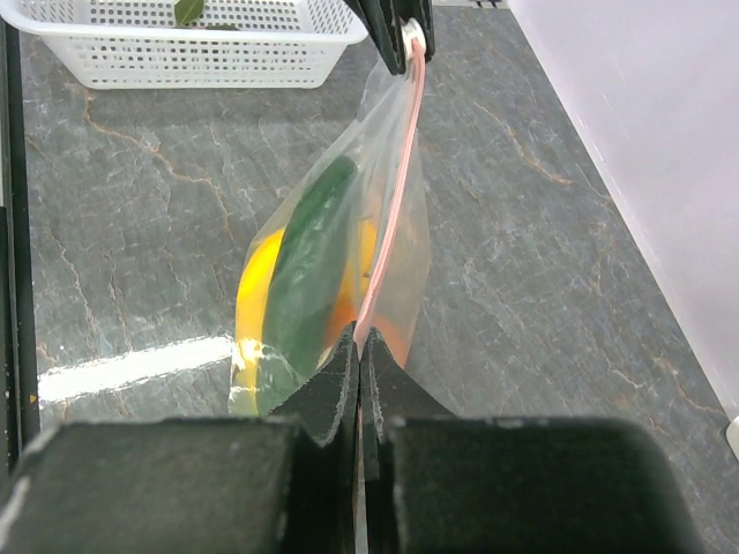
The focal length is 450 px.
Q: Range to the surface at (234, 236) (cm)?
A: Roughly 47.4 centimeters from the viewpoint.
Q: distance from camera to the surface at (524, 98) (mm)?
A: The surface at (524, 98) sits about 670 millimeters away.
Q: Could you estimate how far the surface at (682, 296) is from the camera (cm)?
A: 57.8 centimeters from the camera.
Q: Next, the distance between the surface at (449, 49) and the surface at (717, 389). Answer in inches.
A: It's about 23.0 inches.
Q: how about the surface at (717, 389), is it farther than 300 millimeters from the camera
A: yes
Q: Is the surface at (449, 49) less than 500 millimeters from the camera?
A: no
